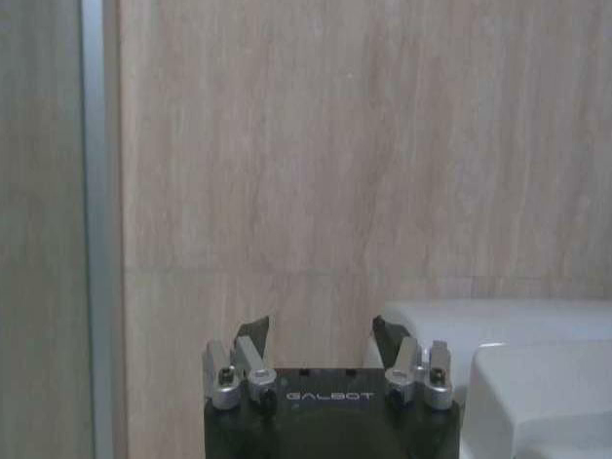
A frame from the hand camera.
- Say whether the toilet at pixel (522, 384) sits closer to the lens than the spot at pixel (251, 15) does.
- yep
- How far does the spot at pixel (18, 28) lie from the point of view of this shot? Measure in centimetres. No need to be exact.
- From the lens, the spot at pixel (18, 28) is about 39 cm away.
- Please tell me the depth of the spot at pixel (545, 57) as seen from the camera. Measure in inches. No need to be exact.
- Along the camera's viewing axis, the spot at pixel (545, 57) is 21 in out.
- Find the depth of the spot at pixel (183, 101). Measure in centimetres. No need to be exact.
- Looking through the camera, the spot at pixel (183, 101) is about 44 cm away.
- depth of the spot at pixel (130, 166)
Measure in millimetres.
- The spot at pixel (130, 166) appears at a camera distance of 440 mm.
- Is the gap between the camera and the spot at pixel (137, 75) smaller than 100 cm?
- yep
